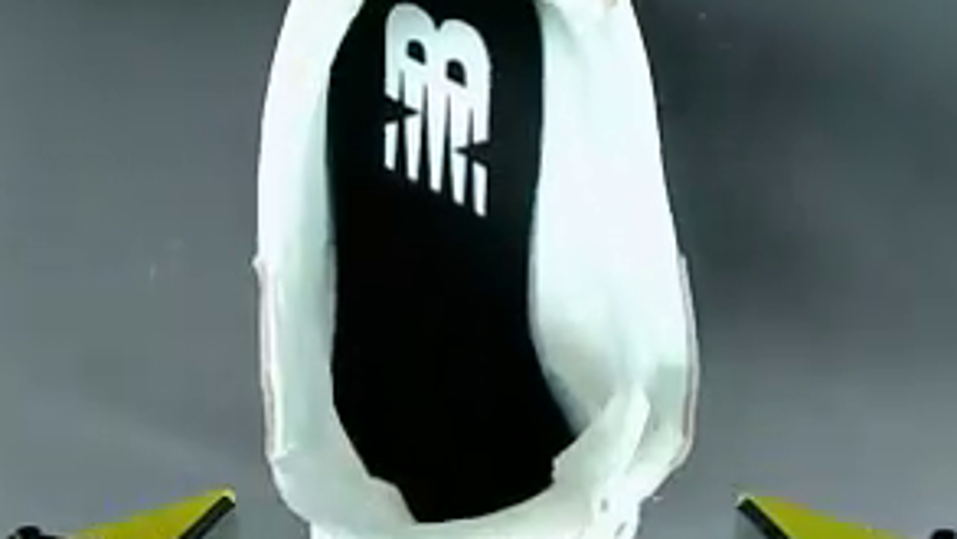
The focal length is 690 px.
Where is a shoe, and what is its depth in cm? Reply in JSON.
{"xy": [468, 266], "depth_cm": 19.8}
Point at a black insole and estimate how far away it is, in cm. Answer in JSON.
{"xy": [449, 406], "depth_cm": 21.2}
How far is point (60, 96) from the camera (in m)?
0.212
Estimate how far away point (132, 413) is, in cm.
25.1
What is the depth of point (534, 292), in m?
0.202
